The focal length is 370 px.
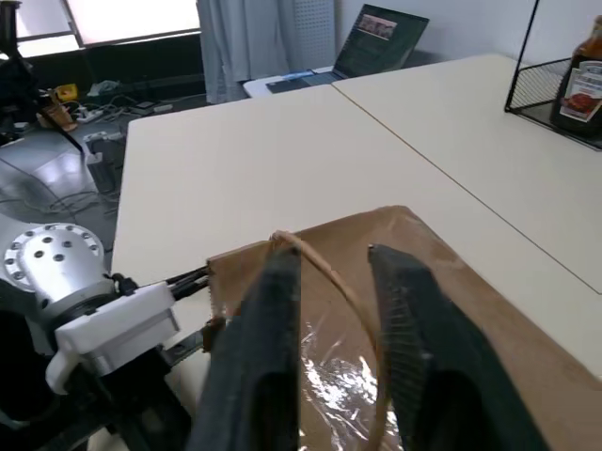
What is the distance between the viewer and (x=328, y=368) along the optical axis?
0.860ft

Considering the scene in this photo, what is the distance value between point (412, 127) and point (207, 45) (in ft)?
4.020

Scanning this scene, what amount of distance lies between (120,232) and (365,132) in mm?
360

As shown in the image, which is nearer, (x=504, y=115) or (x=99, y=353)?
(x=99, y=353)

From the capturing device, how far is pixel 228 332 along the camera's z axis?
7.1 cm

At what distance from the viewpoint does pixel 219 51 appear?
1.478 m

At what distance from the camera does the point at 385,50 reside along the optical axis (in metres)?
1.044

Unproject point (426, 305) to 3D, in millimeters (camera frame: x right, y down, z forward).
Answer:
(24, 15, 70)

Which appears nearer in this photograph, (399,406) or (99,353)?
(399,406)

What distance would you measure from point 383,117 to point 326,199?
0.806 feet

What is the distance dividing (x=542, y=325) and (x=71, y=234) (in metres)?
0.340

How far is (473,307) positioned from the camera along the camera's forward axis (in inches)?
11.54

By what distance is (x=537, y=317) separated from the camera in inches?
11.05

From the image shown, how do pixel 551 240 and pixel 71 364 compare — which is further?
pixel 551 240

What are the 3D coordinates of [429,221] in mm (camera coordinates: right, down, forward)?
(133, -5, 378)

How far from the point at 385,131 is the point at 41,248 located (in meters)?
0.462

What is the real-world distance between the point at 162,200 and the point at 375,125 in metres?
0.333

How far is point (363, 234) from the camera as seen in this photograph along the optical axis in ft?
1.202

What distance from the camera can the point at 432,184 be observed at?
432mm

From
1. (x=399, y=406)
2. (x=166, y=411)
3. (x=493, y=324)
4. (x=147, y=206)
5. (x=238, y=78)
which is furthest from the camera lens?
(x=238, y=78)

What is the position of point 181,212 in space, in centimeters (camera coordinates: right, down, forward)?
(-13.4, -1.5, 42.4)

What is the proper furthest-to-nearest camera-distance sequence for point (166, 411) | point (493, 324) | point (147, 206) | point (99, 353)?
1. point (147, 206)
2. point (493, 324)
3. point (166, 411)
4. point (99, 353)

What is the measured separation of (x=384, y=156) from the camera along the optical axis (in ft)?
1.625
